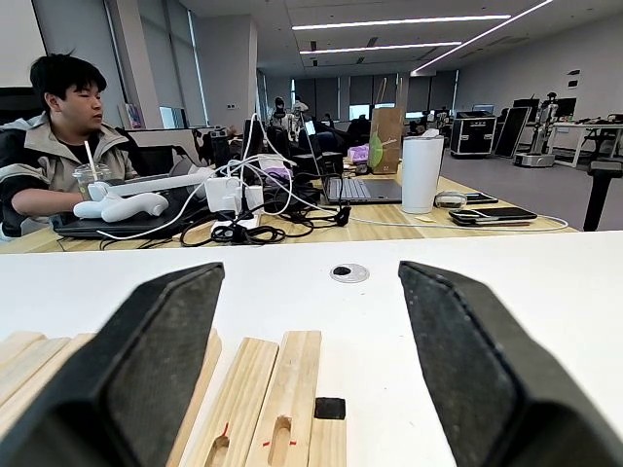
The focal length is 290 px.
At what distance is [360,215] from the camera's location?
0.722 m

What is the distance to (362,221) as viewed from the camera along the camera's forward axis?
2.204ft

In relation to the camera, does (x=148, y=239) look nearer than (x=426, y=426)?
No

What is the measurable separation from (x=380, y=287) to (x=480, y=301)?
1.086 ft

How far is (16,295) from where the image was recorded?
411 millimetres

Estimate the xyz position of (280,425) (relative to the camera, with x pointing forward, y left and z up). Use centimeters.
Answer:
(20.1, 2.1, -11.8)

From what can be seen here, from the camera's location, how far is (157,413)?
6.3cm

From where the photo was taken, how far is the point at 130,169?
1157 mm

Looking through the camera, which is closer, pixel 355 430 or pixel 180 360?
pixel 180 360

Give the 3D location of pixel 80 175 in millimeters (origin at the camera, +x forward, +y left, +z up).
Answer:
(786, 614, 203)

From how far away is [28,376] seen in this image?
0.242 m

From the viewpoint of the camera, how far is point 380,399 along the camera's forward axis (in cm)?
23.3

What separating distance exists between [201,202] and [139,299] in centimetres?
76.2

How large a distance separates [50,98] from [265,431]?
1186mm

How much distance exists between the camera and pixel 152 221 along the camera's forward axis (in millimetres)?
649

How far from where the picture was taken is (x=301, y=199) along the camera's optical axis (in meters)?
0.788

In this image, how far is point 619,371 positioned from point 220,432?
1.070 feet

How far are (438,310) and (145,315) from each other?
68mm

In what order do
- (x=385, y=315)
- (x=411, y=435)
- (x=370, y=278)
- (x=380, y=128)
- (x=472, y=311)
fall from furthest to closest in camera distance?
(x=380, y=128), (x=370, y=278), (x=385, y=315), (x=411, y=435), (x=472, y=311)

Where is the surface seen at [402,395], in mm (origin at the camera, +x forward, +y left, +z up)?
(236, -73, -115)

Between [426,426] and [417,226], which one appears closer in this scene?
[426,426]

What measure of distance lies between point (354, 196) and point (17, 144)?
3.368 ft

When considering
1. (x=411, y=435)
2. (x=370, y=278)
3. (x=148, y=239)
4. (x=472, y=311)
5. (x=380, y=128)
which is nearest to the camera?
(x=472, y=311)
